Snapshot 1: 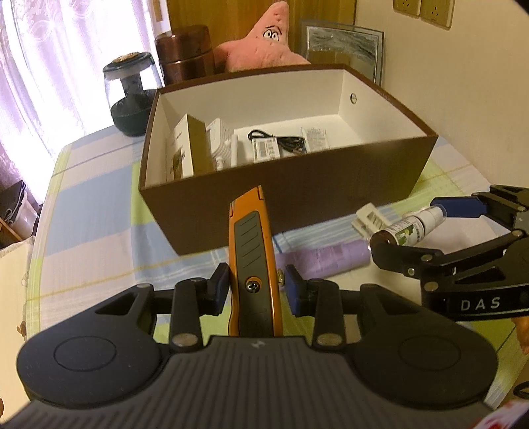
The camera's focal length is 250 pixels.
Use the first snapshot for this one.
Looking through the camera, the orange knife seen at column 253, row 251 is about 15.4 cm away.
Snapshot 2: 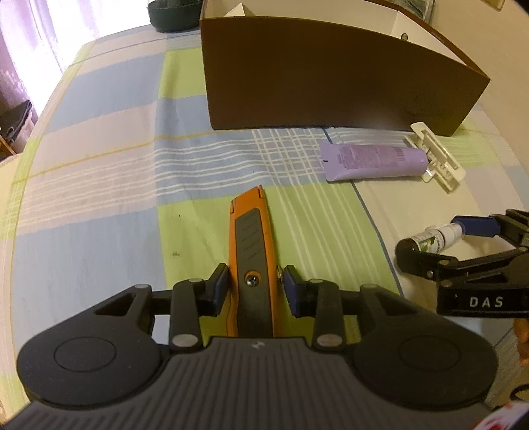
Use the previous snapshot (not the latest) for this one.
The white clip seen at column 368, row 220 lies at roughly 27.7 cm from the camera.
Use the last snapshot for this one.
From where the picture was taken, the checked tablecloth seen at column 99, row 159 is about 21.2 cm away.
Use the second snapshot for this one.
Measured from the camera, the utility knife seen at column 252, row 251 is 15.5 cm away.
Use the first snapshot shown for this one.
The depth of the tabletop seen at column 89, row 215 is 32.8 cm.
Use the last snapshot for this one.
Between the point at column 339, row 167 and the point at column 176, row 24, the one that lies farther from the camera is the point at column 176, row 24.
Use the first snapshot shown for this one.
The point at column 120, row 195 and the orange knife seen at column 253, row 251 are 29.9 cm apart.
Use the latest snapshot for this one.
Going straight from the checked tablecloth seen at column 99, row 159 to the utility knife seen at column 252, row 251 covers 18.7 cm.
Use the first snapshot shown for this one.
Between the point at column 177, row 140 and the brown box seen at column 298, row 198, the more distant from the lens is the point at column 177, row 140.
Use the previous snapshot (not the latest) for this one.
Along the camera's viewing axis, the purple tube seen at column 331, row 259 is 25.0 cm out.
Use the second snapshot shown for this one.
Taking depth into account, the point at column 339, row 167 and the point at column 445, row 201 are 13.5 cm apart.
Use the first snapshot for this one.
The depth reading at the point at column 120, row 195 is 35.3 cm.
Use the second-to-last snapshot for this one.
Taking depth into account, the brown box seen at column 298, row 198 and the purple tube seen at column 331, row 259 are 7.4 cm apart.
